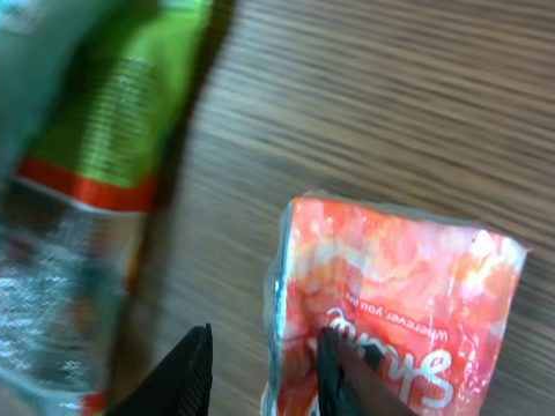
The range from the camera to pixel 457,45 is 10.0 cm.
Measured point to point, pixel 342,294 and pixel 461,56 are 7.0 cm apart.
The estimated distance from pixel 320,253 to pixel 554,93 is 7.0 cm.
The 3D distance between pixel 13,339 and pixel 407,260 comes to 12.9 cm.
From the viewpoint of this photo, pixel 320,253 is 9.5 cm away.
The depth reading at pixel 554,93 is 9.5 cm.
